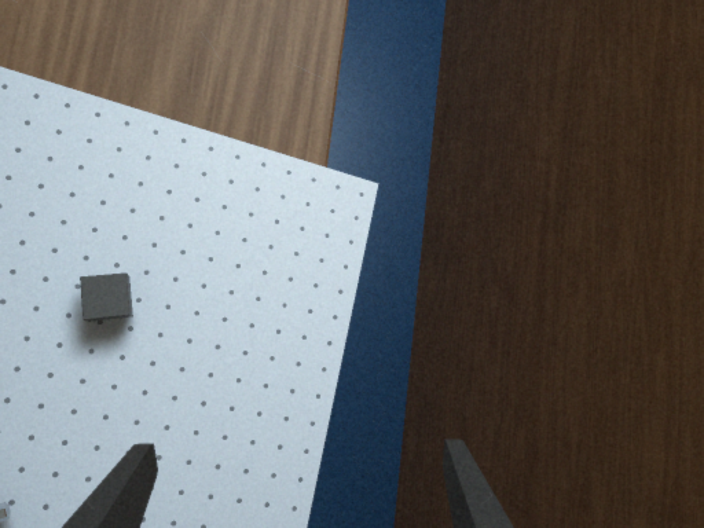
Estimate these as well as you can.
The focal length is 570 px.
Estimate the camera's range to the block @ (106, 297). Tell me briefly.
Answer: It's 270 millimeters away.
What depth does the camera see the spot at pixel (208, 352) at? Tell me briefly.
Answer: I'd say 300 millimeters.
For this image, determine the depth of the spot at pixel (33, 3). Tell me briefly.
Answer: 297 millimeters from the camera.
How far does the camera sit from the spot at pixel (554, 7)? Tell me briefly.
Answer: That's 722 millimeters.
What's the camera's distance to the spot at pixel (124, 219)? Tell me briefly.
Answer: It's about 296 millimeters away.
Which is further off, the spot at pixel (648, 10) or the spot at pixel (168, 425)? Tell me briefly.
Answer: The spot at pixel (648, 10) is the more distant one.
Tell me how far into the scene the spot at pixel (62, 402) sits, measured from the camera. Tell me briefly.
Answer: Roughly 277 millimeters.
